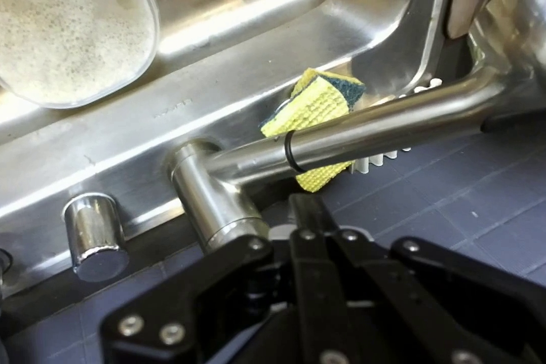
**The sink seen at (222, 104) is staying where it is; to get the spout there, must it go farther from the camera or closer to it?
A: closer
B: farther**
B: farther

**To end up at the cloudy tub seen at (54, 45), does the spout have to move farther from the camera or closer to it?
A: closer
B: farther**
B: farther

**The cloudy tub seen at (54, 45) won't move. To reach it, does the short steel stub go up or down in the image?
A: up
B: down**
A: up

